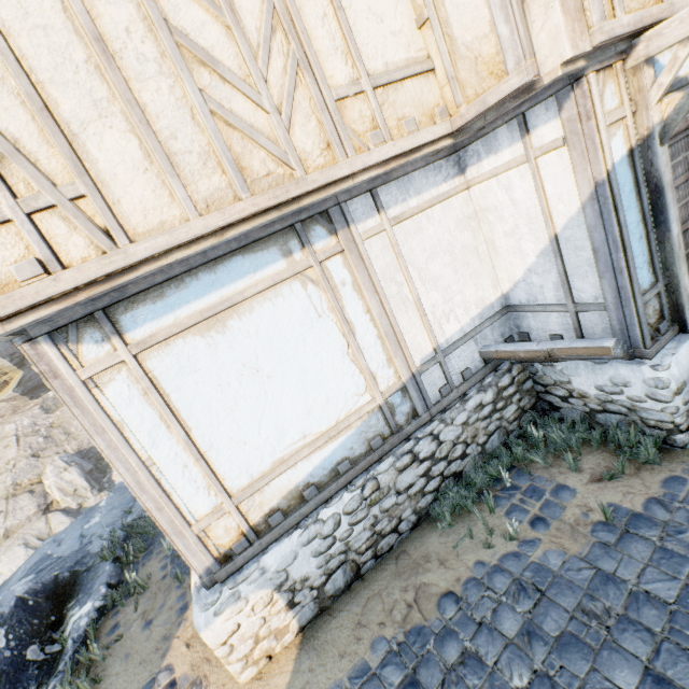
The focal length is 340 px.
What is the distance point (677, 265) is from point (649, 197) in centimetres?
78

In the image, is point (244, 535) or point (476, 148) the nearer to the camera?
point (244, 535)

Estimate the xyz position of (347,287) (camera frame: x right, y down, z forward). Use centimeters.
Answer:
(3, -64, 390)

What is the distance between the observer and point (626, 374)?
3.83 m

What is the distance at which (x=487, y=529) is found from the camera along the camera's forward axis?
12.8ft

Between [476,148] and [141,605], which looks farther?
[141,605]

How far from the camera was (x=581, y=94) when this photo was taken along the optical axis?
3064 mm

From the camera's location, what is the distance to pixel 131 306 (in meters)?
3.04

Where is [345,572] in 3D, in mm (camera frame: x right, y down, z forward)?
(6, 2602, 3938)

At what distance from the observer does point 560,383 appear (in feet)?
15.1

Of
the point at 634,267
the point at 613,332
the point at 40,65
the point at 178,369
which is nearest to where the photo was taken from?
the point at 40,65

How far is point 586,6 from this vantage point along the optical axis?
2617 mm

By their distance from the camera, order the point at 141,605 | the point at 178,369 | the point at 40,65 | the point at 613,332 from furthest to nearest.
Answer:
the point at 141,605
the point at 613,332
the point at 178,369
the point at 40,65

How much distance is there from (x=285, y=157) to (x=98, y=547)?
8.32m

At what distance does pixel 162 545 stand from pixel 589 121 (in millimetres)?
8678

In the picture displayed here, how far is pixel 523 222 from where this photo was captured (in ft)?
13.5

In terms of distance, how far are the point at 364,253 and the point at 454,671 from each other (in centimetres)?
397

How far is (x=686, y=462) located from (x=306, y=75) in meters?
5.28

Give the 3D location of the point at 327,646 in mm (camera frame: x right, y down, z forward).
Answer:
(-170, 3075, 3508)

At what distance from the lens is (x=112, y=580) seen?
5.84m

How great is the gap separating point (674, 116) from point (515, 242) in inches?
66.1

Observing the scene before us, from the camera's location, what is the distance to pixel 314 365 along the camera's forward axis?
381cm

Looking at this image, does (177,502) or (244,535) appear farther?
(244,535)
